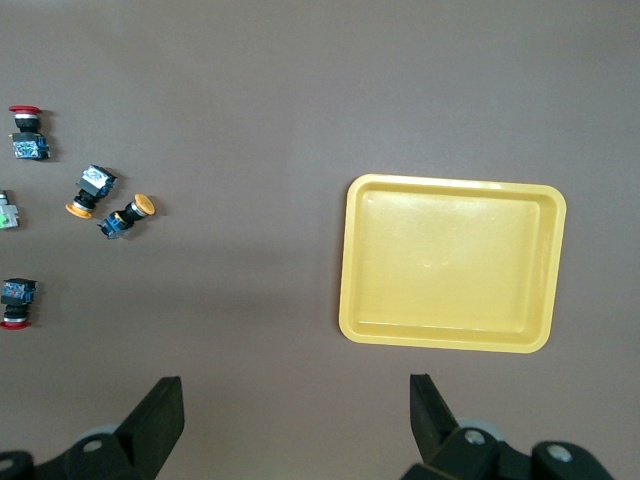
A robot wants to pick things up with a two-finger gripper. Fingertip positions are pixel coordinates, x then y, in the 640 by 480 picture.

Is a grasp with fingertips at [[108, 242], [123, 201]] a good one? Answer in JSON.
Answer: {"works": true}

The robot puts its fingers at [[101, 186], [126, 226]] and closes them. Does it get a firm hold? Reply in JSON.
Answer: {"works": false, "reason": "finger_hits_object"}

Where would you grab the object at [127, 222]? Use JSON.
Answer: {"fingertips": [[122, 203], [141, 228]]}

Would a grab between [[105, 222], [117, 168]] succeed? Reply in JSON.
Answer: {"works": false, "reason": "slips"}

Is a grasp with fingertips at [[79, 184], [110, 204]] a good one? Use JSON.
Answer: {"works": true}

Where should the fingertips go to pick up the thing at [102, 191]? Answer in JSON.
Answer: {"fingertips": [[92, 219], [102, 164]]}

